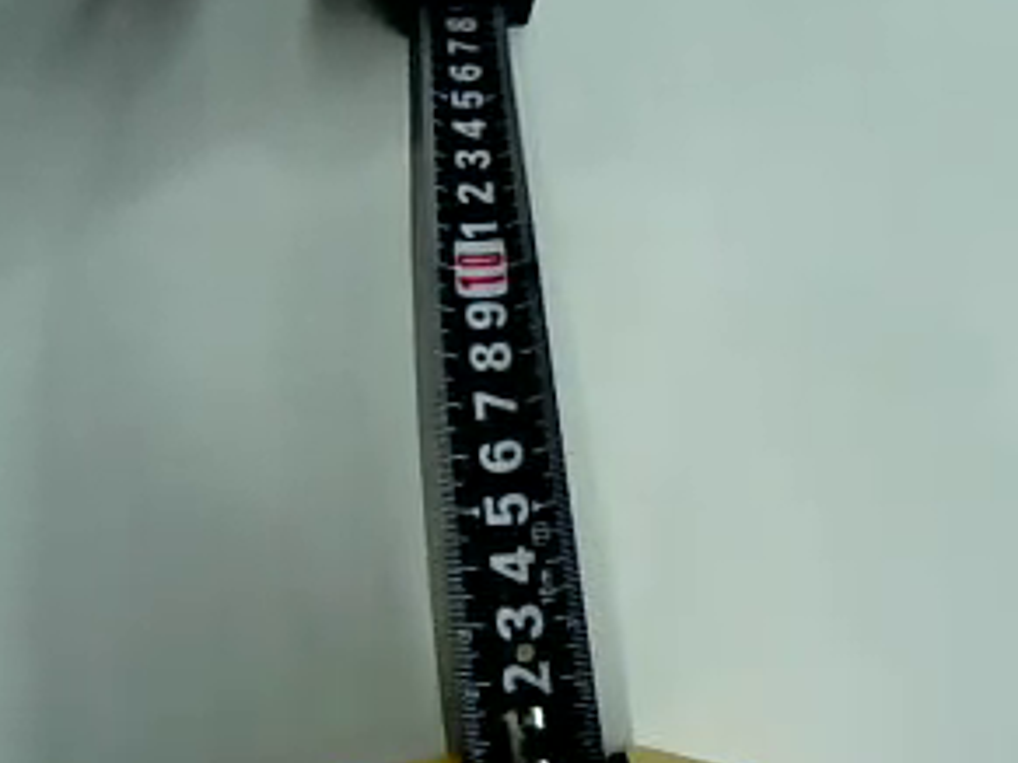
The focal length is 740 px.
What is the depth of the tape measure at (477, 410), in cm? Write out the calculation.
Real span ≈ 2.3 cm
Edge pixels: (429, 417), (554, 400)
Apparent span = √((554 - 429)² + (417 - 400)²) = 126 px
Depth = focal length × real span / apparent span = 740 × 2.3 / 126 = 13.5 cm
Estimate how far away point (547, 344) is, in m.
0.143
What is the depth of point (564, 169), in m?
0.171
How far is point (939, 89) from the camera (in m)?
0.184
